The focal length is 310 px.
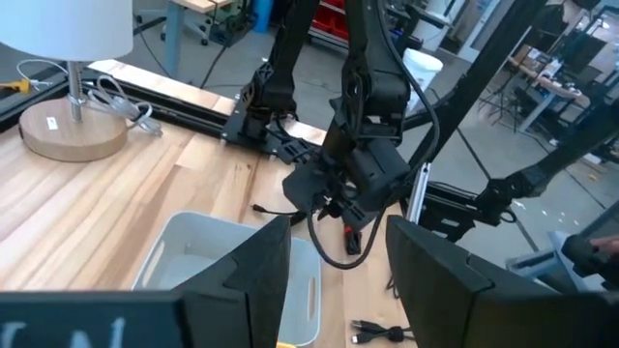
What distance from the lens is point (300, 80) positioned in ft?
10.881

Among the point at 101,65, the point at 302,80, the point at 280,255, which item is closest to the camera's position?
the point at 280,255

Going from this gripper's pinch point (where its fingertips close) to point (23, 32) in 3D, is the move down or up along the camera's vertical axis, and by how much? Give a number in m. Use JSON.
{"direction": "up", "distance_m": 0.188}

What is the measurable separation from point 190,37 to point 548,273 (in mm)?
3403

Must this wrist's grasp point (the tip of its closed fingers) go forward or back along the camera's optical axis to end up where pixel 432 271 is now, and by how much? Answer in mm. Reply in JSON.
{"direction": "back", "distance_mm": 35}

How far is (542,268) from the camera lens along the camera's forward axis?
1.138m

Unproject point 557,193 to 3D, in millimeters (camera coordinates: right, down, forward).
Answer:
(2778, 192, 3507)

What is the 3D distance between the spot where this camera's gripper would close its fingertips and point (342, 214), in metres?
0.348

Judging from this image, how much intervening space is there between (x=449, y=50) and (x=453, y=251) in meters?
5.688

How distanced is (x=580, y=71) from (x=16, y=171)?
576.7cm

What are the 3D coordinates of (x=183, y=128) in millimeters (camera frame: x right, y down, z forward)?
(-269, -102, 651)

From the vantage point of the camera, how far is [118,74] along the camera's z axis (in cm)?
70.0

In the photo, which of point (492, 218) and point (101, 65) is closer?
point (101, 65)

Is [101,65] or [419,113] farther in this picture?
[101,65]

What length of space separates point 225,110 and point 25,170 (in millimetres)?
393

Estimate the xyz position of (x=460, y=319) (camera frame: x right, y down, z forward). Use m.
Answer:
(0.030, 0.029, 0.063)

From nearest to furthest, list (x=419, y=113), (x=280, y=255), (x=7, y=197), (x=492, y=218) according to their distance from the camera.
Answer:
(x=280, y=255)
(x=7, y=197)
(x=419, y=113)
(x=492, y=218)

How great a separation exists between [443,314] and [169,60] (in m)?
2.571

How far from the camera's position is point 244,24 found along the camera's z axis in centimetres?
206.4

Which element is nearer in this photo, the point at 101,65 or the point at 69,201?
the point at 69,201

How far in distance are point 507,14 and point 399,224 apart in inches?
23.02

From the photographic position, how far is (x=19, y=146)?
47.5 cm

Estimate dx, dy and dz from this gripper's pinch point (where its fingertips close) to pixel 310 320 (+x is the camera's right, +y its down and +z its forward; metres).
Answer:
(-0.011, 0.148, 0.253)

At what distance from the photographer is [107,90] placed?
532 millimetres

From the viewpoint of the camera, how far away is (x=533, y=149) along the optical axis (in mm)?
4438

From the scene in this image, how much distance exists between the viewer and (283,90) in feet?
1.954

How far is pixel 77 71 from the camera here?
0.455 m
